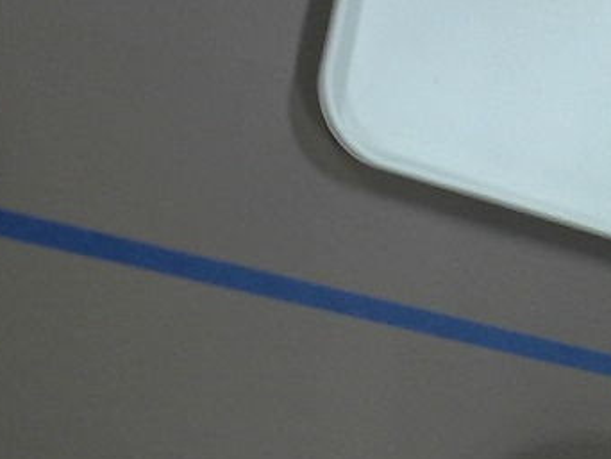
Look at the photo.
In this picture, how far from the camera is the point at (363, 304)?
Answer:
347 mm
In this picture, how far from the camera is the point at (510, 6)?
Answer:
393 mm
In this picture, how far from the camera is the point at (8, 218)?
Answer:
292 mm
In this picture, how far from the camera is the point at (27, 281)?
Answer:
292 mm
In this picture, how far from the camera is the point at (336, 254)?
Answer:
345 mm
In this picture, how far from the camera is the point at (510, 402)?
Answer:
372 mm
